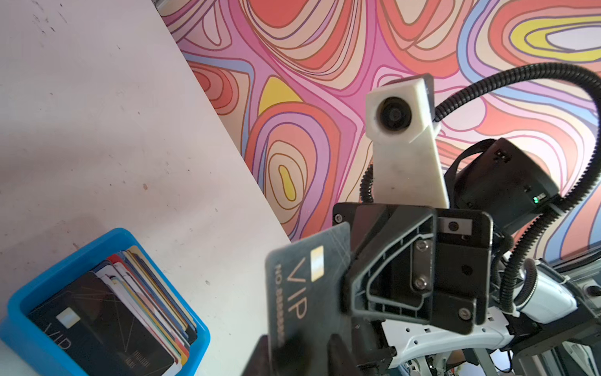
> Can you tell how far the surface at (566,2) is from the camera? Answer in a sentence.
The image puts the surface at (566,2) at a depth of 53 cm.
> Work out how far the surface at (316,122) is from the camera's viewpoint. Answer in a sentence.
The camera depth at the surface at (316,122) is 66 cm.
> Which is farther away in this picture, the surface at (519,53) or the surface at (18,296)? Answer in a sentence.
Between the surface at (519,53) and the surface at (18,296), the greater distance from the camera belongs to the surface at (519,53).
> Which has the larger distance to the camera, the surface at (54,76) or the surface at (538,154)? Answer in a sentence.
Ranking the surface at (54,76) and the surface at (538,154) by depth, the farther comes out as the surface at (538,154).
> Estimate depth: the surface at (268,141). Answer in a sentence.
The camera depth at the surface at (268,141) is 69 cm.
> distance the surface at (18,296) and the surface at (538,154)
Answer in a sentence.
distance from the surface at (18,296) to the surface at (538,154) is roughly 83 cm
> How far from the surface at (54,76) is the surface at (316,122)? Answer in a sentence.
Taking depth into account, the surface at (316,122) and the surface at (54,76) are 48 cm apart.
